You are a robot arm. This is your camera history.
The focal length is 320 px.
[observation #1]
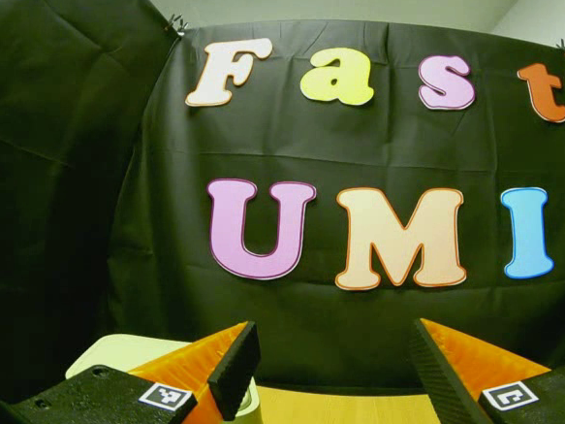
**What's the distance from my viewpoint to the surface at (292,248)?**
76.8 cm

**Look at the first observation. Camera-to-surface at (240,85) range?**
88.6 cm

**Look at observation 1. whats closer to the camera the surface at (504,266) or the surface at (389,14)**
the surface at (504,266)

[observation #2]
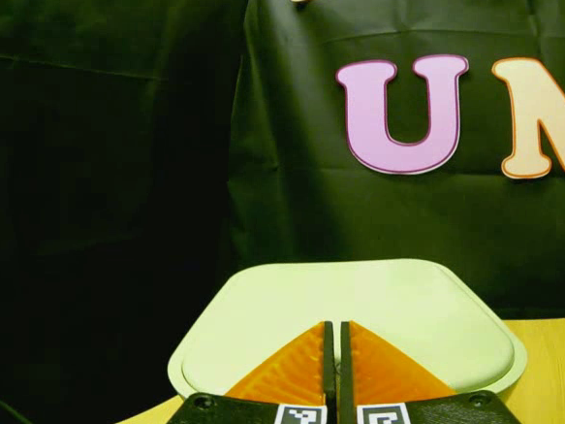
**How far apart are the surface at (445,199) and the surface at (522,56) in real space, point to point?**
40.8 cm

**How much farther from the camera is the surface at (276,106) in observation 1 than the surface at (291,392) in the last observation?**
75.1 cm

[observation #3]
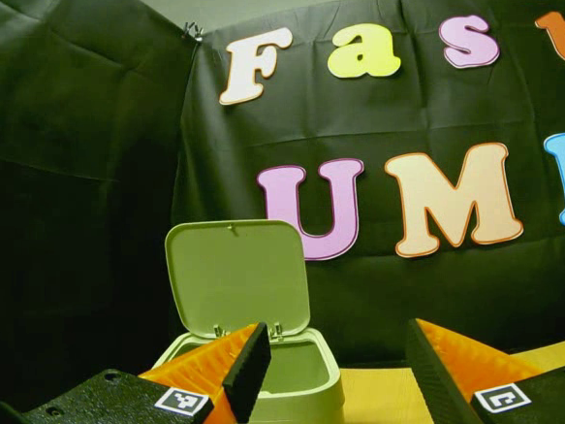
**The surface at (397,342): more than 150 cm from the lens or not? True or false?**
false

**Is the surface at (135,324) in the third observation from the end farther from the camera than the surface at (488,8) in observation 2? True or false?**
true

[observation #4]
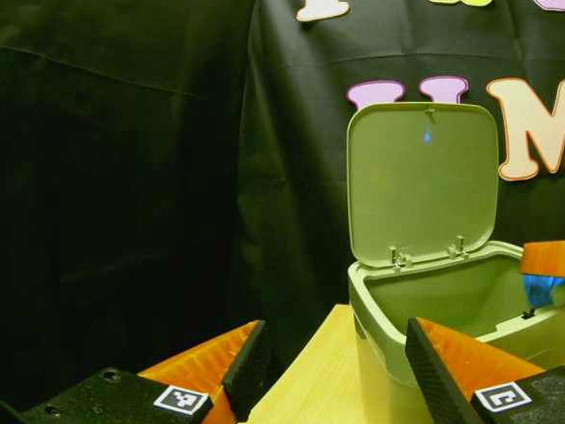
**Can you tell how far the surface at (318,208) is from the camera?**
85.3 cm

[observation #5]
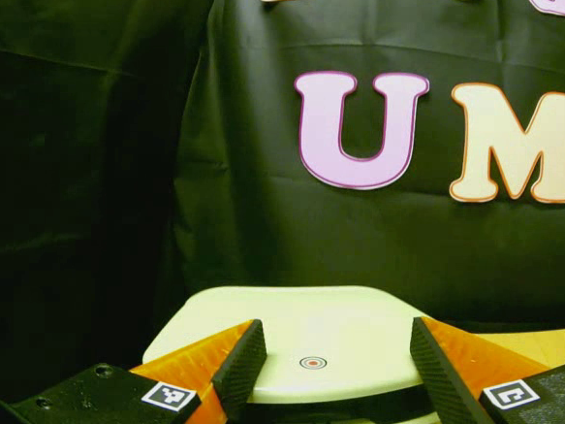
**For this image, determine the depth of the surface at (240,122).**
75.8 cm

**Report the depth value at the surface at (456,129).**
54.7 cm

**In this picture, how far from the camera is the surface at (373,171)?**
64.0 cm

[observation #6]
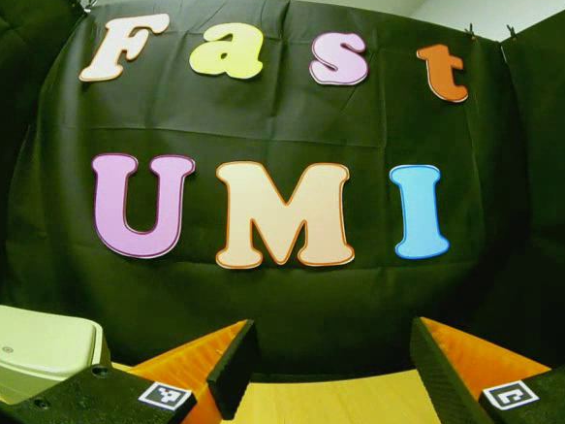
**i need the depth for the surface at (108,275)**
70.6 cm

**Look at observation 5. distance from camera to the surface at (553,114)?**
44.0 cm

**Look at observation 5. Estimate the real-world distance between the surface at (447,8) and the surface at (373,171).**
49.8 cm

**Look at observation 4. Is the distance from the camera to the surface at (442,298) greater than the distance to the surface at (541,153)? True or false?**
false

